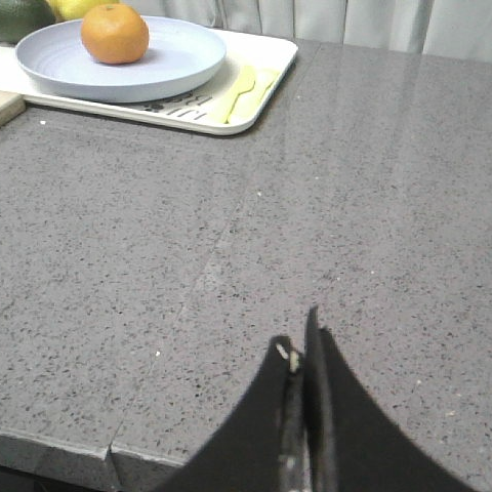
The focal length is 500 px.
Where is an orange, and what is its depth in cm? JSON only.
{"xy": [115, 35], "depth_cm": 55.5}
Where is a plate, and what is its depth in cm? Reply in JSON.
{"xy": [186, 53], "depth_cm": 64.8}
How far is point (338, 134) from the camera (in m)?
0.506
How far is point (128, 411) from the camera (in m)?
0.258
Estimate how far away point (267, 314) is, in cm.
31.4
